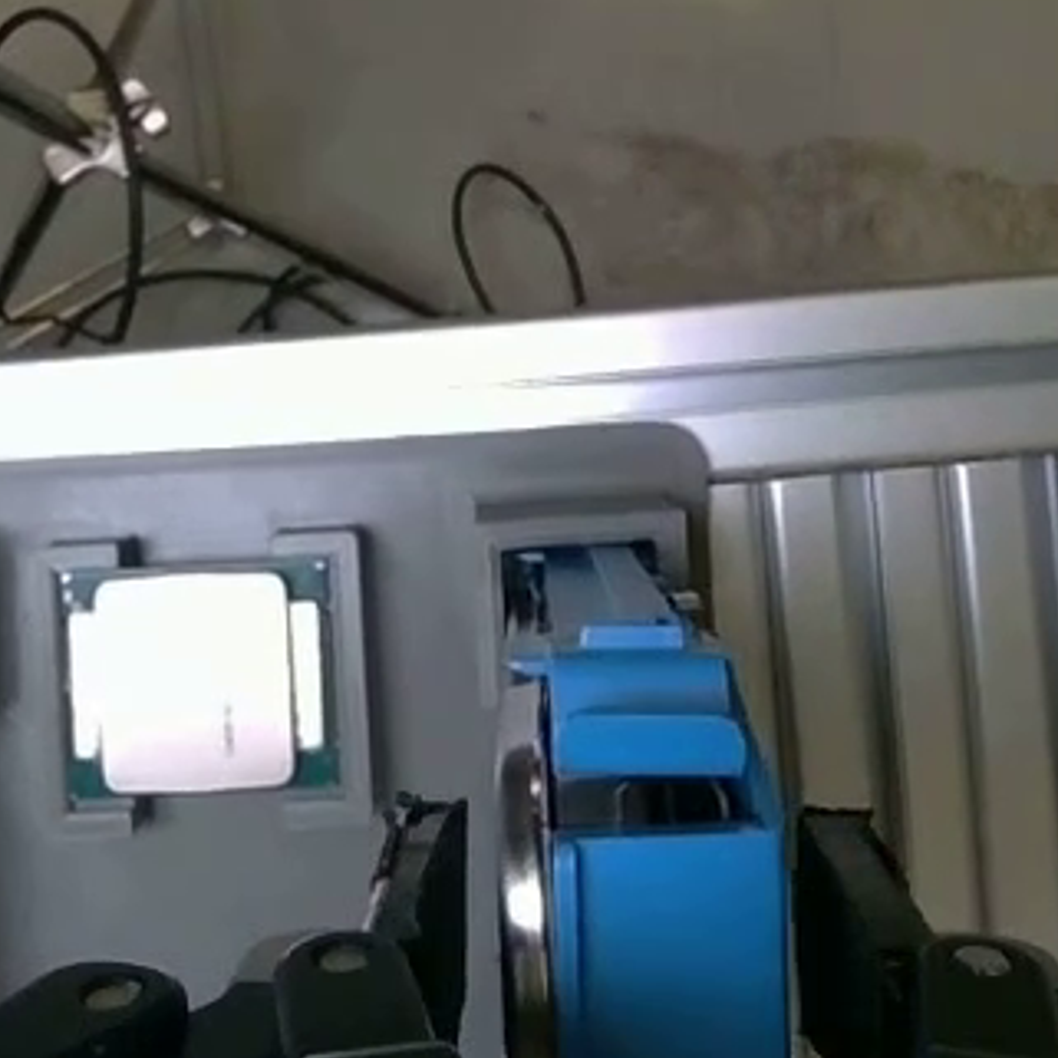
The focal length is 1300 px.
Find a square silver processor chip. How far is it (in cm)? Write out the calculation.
Location: (186, 670)
Edges: (73, 688), (317, 676)
Size in pixels = sqrt((317 - 73)^2 + (688 - 676)^2) = 244 px
Physical size: about 4.8 cm
Depth = focal length * physical size / size in pixels = 1300 * 4.8 / 244 = 25.6 cm
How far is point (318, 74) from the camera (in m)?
1.128
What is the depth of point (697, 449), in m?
0.271
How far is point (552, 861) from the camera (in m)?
0.116
